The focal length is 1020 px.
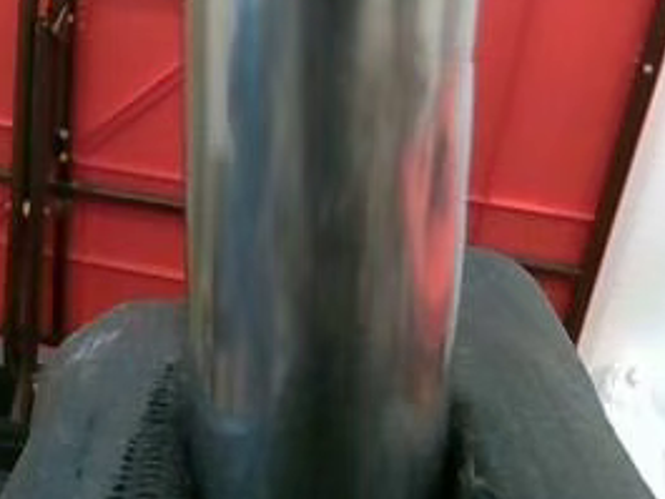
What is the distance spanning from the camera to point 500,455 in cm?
7.0

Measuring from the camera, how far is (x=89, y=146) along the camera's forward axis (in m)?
1.135

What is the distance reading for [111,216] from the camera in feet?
3.849

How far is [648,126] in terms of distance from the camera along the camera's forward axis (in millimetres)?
1149

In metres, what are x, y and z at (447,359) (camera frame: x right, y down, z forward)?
(0.007, 0.007, 0.069)

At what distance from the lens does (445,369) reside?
0.069m

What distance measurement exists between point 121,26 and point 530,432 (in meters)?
1.054

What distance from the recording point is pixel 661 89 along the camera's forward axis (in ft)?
3.702

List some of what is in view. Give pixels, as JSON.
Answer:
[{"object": "metal pole", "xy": [337, 89]}]

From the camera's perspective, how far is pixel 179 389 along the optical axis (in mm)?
72

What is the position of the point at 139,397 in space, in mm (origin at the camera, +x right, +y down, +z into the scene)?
(-14, 10, 71)

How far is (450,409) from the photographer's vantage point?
0.237 feet
